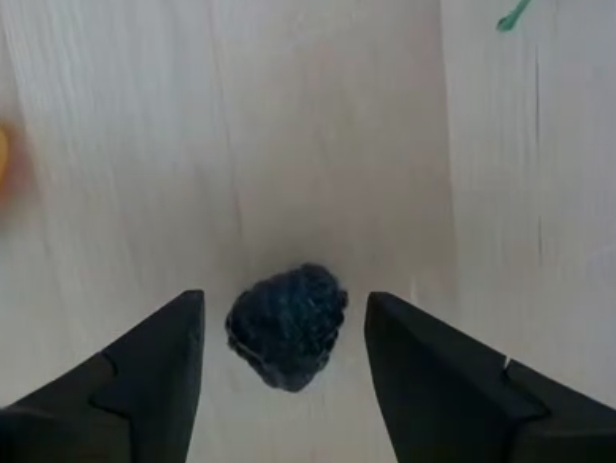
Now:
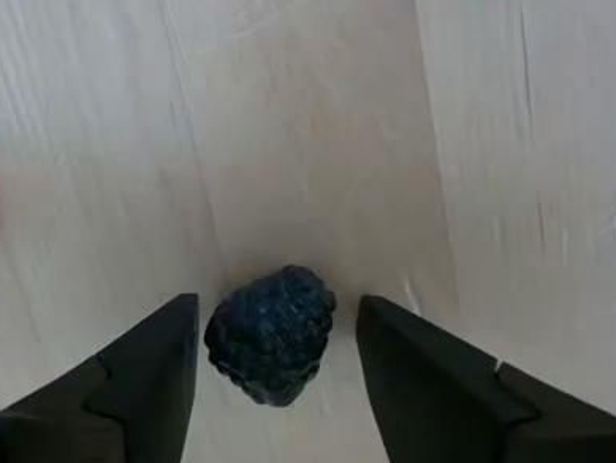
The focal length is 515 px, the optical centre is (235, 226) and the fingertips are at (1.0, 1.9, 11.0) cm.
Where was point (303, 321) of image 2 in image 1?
[319, 313]
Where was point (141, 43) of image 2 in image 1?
[188, 48]
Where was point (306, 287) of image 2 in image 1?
[323, 283]
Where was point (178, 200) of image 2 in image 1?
[209, 193]
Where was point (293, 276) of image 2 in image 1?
[311, 274]
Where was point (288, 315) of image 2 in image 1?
[306, 307]
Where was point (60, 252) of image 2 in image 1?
[94, 235]
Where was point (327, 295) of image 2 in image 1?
[340, 294]
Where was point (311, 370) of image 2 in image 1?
[322, 359]
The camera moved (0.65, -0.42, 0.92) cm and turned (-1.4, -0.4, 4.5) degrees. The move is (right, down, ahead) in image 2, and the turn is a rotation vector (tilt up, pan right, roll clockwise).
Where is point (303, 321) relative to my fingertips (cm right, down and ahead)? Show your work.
In image 1: (319, 313)
Lens distortion: small
With the camera's turn undone = (319, 313) rotated by (1.4, 0.4, -4.5) degrees = (328, 293)
Parallax in y = 293 - 321 = -28 px
Pixels from centre = 293 - 226 = 67 px
Depth = (focal length * move down - pixels from centre * move ahead) / parallax = (515 * (-0.42) - 67 * 0.92) / (-28) = (-216.3 - 61.64) / (-28) = -277.94 / (-28) = 9.9 cm
Right of the camera = (x - centre x) * depth / focal length = (303 - 235) * 9.9 / 515 = 1.3 cm
Down from the camera = (y - centre y) * depth / focal length = (321 - 226) * 9.9 / 515 = 1.8 cm
From the fingertips = (right, down, depth) - fingertips = (1.3, 1.8, 9.9) - (1.0, 1.9, 11.0) = (0.3, -0.1, -1.1) cm
Between the fingers? yes
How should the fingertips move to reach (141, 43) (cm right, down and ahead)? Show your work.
In image 1: (188, 48)
Lens distortion: small
With the camera's turn undone = (188, 48) rotated by (1.4, 0.4, -4.5) degrees = (177, 38)
Parallax in x = 177 - 141 = 36 px
Pixels from centre = 177 - 235 = -58 px
Depth = (focal length * move right - pixels from centre * move ahead) / parallax = (515 * 0.65 - (-58) * 0.92) / 36 = (334.75 - (-53.36)) / 36 = 388.11 / 36 = 10.8 cm
Right of the camera = (x - centre x) * depth / focal length = (141 - 235) * 10.8 / 515 = -2.0 cm
Down from the camera = (y - centre y) * depth / focal length = (43 - 226) * 10.8 / 515 = -3.8 cm
From the fingertips = (right, down, depth) - fingertips = (-2.0, -3.8, 10.8) - (1.0, 1.9, 11.0) = (-3.0, -5.7, -0.2) cm
Between the fingers? no
